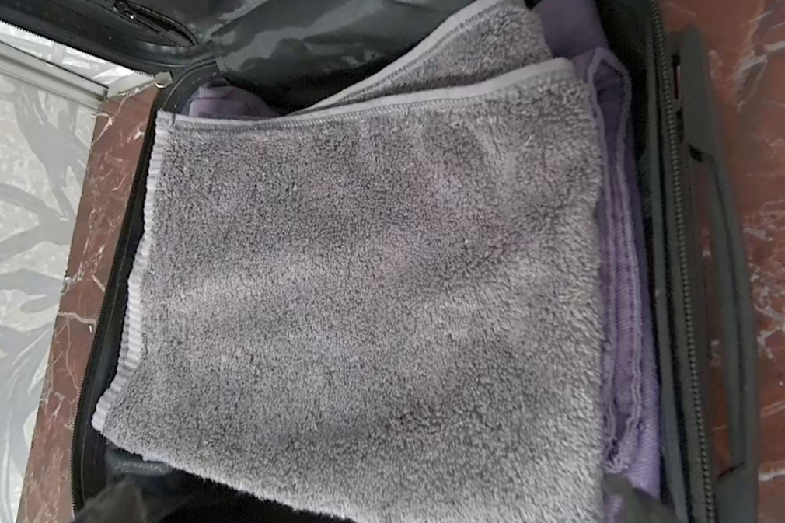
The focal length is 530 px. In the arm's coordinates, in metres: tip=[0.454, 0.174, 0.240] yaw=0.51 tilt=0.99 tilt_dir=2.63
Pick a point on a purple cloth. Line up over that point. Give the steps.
Purple cloth: pixel (628, 258)
Spot straight below the gripper: (576, 454)
Gap right in the image ≈ 0.023 m
Gap up in the image ≈ 0.067 m
Image right, in the arm's axes = (cos(yaw), sin(yaw)) = (cos(0.51), sin(0.51)) = (0.873, 0.488)
Image up, in the arm's axes = (-sin(yaw), cos(yaw)) = (-0.488, 0.873)
Move = gap right · image right + gap up · image up = 0.023 · (0.873, 0.488) + 0.067 · (-0.488, 0.873) = (-0.013, 0.070) m
Goal = tip + move = (0.454, 0.174) + (-0.013, 0.070) = (0.441, 0.244) m
Distance to move = √((-0.013)² + 0.070²) = 0.071 m
Lined up to begin with (within 0.02 m)? 0.071 ≥ 0.02, so no
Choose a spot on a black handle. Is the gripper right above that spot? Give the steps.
Black handle: pixel (724, 254)
Spot straight below the gripper: (576, 454)
Gap right in the image ≈ 0.054 m
Gap up in the image ≈ 0.067 m
Image right, in the arm's axes = (cos(yaw), sin(yaw)) = (cos(0.51), sin(0.51)) = (0.873, 0.488)
Image up, in the arm's axes = (-sin(yaw), cos(yaw)) = (-0.488, 0.873)
Move = gap right · image right + gap up · image up = 0.054 · (0.873, 0.488) + 0.067 · (-0.488, 0.873) = (0.014, 0.085) m
Goal = tip + move = (0.454, 0.174) + (0.014, 0.085) = (0.468, 0.259) m
Distance to move = √(0.014² + 0.085²) = 0.086 m
Lined up (within 0.02 m)? 0.086 ≥ 0.02, so no
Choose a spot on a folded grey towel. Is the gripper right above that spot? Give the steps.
Folded grey towel: pixel (368, 289)
Spot straight below the gripper: (576, 454)
Gap right in the image ≈ -0.091 m
Gap up in the image ≈ 0.066 m
Image right, in the arm's axes = (cos(yaw), sin(yaw)) = (cos(0.51), sin(0.51)) = (0.873, 0.488)
Image up, in the arm's axes = (-sin(yaw), cos(yaw)) = (-0.488, 0.873)
Move = gap right · image right + gap up · image up = -0.091 · (0.873, 0.488) + 0.066 · (-0.488, 0.873) = (-0.112, 0.013) m
Goal = tip + move = (0.454, 0.174) + (-0.112, 0.013) = (0.342, 0.187) m
Distance to move = √((-0.112)² + 0.013²) = 0.113 m
Lined up (within 0.02 m)? 0.113 ≥ 0.02, so no
